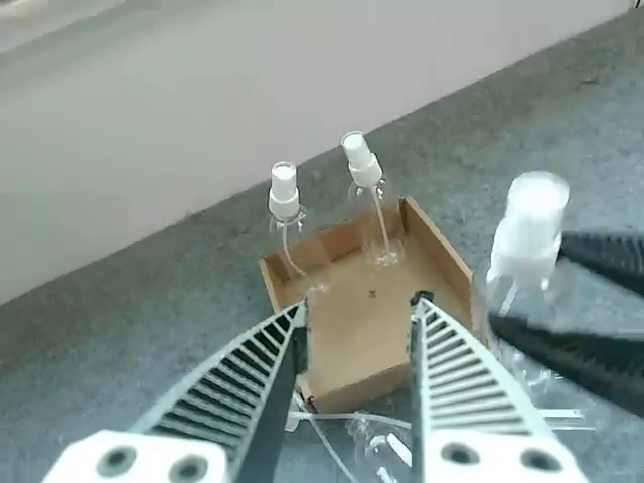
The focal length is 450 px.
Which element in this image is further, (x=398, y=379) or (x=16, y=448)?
(x=16, y=448)

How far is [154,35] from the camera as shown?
1.358 feet

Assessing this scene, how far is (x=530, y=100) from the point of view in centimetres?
50.8

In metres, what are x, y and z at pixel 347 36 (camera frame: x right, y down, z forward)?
(0.029, -0.218, 0.489)

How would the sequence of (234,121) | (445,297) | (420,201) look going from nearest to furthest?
1. (445,297)
2. (420,201)
3. (234,121)

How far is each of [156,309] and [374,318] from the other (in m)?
0.224

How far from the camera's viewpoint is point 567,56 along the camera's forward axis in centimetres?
54.0

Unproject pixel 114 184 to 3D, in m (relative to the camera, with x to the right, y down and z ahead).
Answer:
(-0.223, -0.060, 0.491)

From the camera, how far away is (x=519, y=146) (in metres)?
0.469

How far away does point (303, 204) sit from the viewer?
500 millimetres

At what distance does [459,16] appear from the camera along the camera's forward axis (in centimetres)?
52.7

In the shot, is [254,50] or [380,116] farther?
[380,116]

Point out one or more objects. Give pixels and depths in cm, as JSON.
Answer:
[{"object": "box", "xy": [362, 333], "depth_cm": 38.0}]

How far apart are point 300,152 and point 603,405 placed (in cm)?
39.8

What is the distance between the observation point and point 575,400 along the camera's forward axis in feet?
1.014

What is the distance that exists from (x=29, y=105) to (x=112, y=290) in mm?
198

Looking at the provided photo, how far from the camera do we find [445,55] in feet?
1.814

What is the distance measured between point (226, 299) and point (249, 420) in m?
0.364
